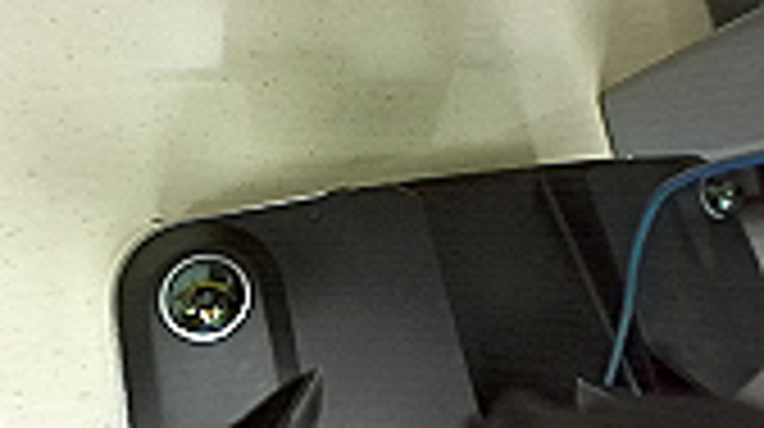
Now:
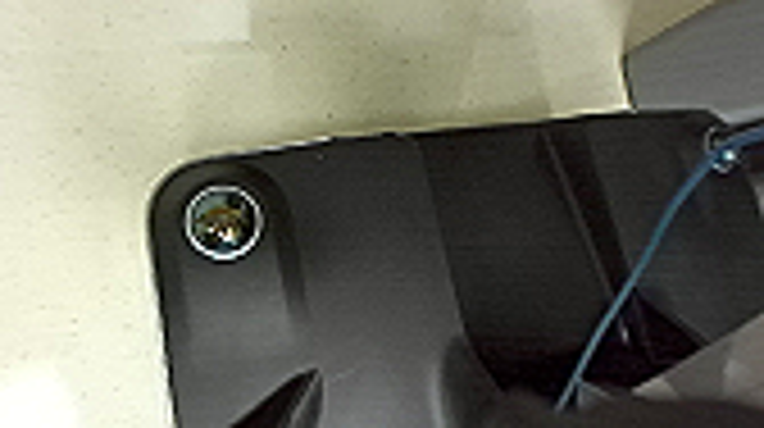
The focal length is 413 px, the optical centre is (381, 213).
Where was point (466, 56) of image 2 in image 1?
[450, 94]
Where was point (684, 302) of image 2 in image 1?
[693, 358]
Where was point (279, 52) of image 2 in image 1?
[261, 88]
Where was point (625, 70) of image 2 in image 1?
[602, 107]
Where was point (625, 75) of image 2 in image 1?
[602, 111]
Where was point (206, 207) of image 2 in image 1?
[186, 282]
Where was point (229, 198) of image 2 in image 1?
[211, 268]
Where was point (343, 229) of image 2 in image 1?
[341, 298]
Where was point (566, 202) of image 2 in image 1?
[568, 253]
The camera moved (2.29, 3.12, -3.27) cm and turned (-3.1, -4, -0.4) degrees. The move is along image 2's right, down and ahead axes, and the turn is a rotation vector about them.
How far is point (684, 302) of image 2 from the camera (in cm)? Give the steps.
Match in image 1: (693, 358)
Lens distortion: small
Without the rotation = (693, 358) rotated by (3.1, 4, 0.4) degrees = (734, 343)
Disparity in x = 734 - 684 = 50 px
Pixels from centre = 734 - 381 = 353 px
Depth = (focal length * move right - pixels from centre * move ahead) / disparity = (413 * 2.29 - 353 * (-3.27)) / 50 = (945.77 - (-1154.31)) / 50 = 2100.08 / 50 = 42.0 cm
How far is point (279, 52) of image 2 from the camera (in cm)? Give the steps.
Match in image 1: (261, 88)
Lens distortion: small
Without the rotation = (261, 88) rotated by (3.1, 4, 0.4) degrees = (291, 65)
Disparity in y = 65 - 52 = 13 px
Pixels from centre = 65 - 213 = -148 px
Depth = (focal length * move down - pixels from centre * move ahead) / disparity = (413 * 3.12 - (-148) * (-3.27)) / 13 = (1288.56 - 483.96) / 13 = 804.6 / 13 = 61.9 cm
